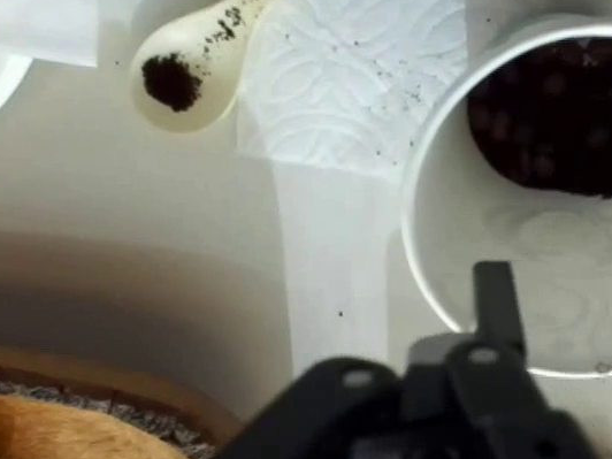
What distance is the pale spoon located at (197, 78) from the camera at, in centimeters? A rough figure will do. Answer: 31
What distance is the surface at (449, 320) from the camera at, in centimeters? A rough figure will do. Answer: 20
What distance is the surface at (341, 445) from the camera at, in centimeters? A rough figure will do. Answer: 11
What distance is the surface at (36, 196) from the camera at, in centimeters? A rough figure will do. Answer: 34
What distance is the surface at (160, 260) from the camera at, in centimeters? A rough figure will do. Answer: 34
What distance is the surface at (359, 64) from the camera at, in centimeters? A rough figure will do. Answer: 30
